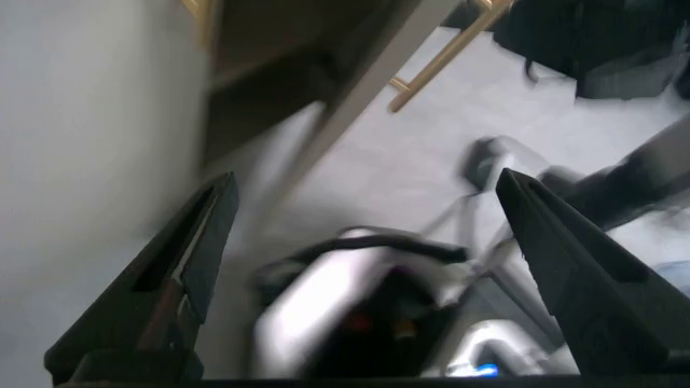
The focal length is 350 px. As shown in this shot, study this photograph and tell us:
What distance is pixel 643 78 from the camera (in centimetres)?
24.5

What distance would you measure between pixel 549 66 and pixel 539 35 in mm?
27

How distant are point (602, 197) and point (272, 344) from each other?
52.0cm

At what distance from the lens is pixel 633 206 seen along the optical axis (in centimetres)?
45.5

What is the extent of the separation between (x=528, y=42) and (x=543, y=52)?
0.047ft

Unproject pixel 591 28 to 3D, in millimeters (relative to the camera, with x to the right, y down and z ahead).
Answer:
(179, -122, 251)

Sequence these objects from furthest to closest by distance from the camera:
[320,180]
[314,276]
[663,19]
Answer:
[320,180] > [314,276] > [663,19]

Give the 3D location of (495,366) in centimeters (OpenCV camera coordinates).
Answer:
(18.1, 20.3, 41.8)

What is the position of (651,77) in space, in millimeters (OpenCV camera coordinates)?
(213, -84, 241)

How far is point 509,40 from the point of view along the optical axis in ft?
0.943

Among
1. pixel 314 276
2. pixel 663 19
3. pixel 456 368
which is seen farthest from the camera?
pixel 314 276

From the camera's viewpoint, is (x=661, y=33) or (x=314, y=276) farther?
(x=314, y=276)

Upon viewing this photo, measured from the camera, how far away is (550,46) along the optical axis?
0.275m

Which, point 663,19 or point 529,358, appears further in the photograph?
point 529,358

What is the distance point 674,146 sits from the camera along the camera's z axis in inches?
16.79

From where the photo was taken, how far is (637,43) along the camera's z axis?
242 millimetres

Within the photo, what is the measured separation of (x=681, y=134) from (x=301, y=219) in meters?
0.659

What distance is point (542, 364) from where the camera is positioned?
1.385ft

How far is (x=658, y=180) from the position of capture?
43.3cm

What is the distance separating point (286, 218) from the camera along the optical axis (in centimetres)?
81.4

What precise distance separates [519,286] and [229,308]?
0.543 metres

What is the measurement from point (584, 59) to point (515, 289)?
27.7cm

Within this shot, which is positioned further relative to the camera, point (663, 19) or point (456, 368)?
point (456, 368)
